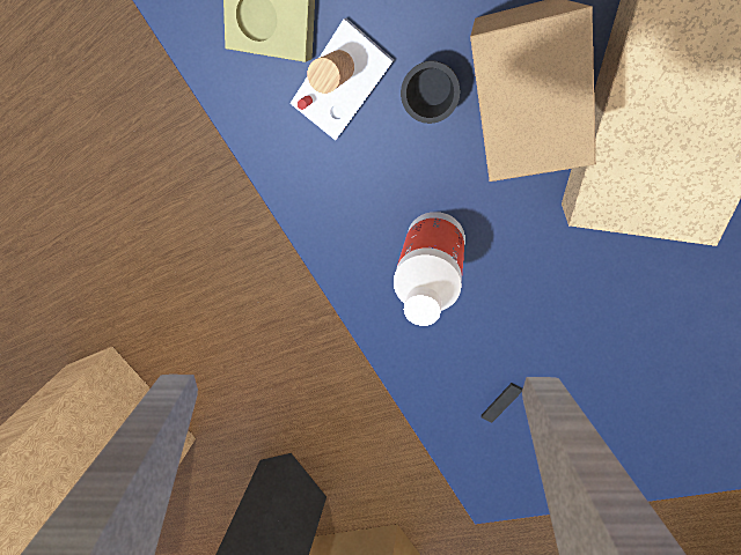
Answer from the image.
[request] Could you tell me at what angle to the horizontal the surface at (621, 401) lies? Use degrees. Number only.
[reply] 0
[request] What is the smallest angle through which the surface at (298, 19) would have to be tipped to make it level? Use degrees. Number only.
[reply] 0
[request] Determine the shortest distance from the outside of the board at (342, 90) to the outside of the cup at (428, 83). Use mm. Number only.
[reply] 20
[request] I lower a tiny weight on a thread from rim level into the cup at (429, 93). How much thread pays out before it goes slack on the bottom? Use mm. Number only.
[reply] 28
